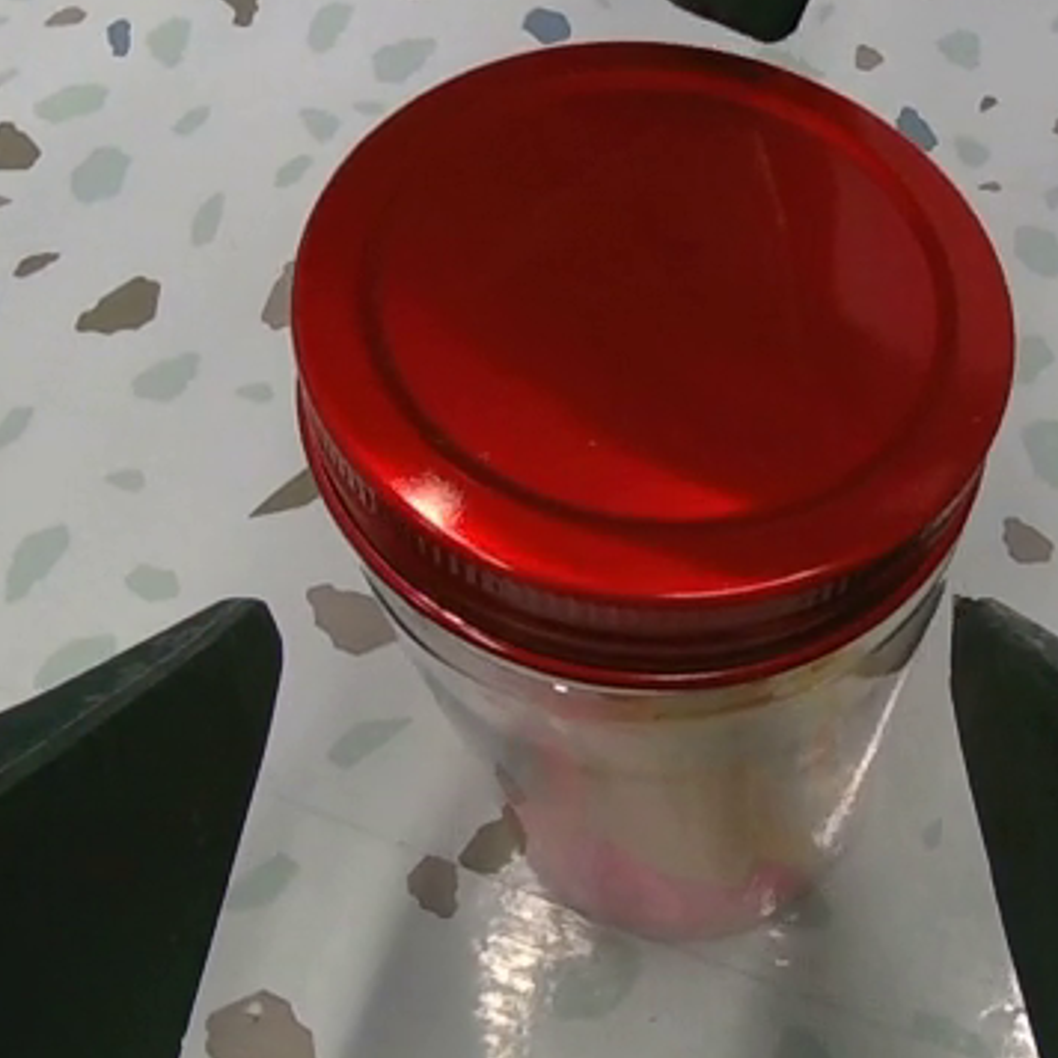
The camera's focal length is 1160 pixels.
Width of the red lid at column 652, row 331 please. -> 6.1cm.
